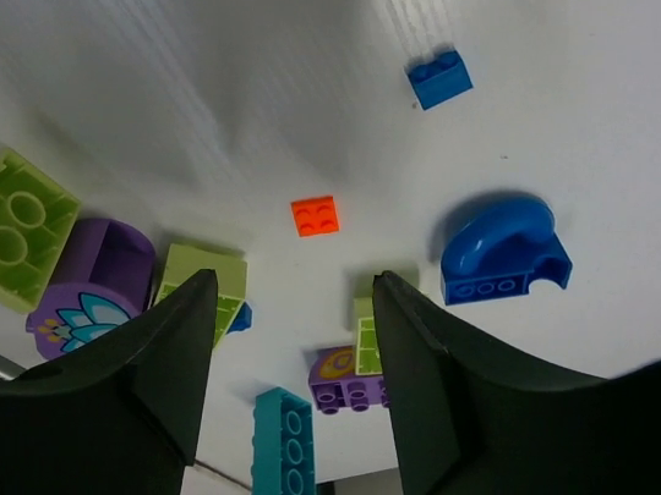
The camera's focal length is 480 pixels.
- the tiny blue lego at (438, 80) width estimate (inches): 0.6
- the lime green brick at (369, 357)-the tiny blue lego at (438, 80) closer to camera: tiny blue lego
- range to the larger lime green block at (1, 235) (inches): 5.8
